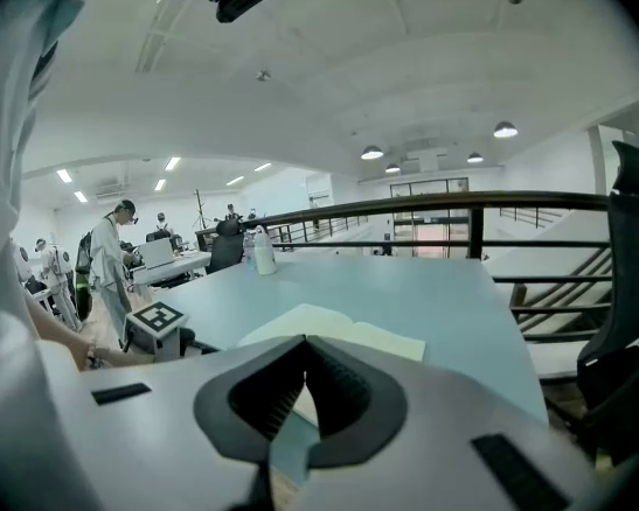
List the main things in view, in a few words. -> Table, open book, bottle, railing, chairs, people, lamps
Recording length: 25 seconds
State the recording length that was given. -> 25 seconds
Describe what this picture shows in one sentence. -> A gripper is held over a pale table with an open book and a bottle on it, in a bright white room with railings, hanging lamps and several people in the background.
depth check: the notebook located at [335, 326] vs the railing located at [435, 204], which is farther -> Probably the railing.
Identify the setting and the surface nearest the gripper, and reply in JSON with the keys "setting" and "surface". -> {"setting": "bright indoor workspace", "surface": "pale blue-grey table"}
